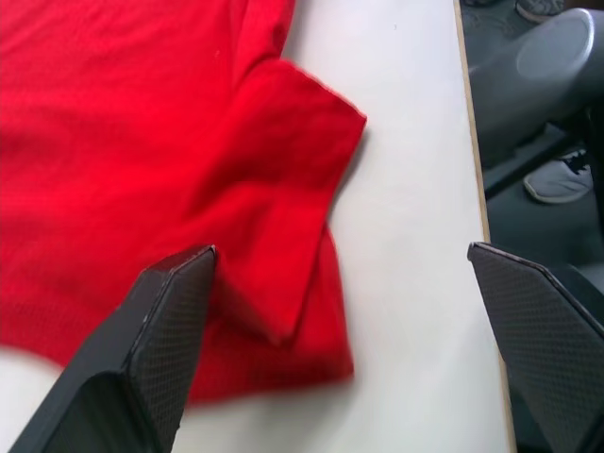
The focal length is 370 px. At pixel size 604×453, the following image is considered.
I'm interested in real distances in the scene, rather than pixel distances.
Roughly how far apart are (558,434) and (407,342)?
0.191 feet

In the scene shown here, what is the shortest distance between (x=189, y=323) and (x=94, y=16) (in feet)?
0.812

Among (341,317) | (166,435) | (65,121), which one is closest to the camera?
(166,435)

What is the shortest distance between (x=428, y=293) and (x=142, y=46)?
0.207 m

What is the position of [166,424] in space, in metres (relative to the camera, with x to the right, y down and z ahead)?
(-0.024, 0.036, 0.066)

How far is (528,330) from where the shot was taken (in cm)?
7.6

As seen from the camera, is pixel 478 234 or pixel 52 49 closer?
pixel 478 234

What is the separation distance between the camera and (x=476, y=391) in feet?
0.385

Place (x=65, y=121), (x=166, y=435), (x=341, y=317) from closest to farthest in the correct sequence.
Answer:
1. (x=166, y=435)
2. (x=341, y=317)
3. (x=65, y=121)

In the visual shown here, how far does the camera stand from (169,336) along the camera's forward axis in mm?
68

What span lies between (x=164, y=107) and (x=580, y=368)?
0.638 ft

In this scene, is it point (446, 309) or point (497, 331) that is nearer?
point (497, 331)

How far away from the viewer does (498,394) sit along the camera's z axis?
11.6 centimetres

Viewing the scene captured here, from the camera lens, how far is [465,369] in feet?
0.394

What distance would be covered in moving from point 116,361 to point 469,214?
0.134m

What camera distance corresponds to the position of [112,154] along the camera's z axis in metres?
0.173

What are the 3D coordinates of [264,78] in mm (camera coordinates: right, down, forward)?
(-16, -64, 162)

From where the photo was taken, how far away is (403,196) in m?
0.152

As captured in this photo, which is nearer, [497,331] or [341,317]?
[497,331]

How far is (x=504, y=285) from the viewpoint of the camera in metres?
0.085

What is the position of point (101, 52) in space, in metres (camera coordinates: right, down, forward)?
(-0.118, -0.102, 0.217)

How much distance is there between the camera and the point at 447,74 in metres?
0.183

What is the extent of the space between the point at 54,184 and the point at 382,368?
0.159 meters
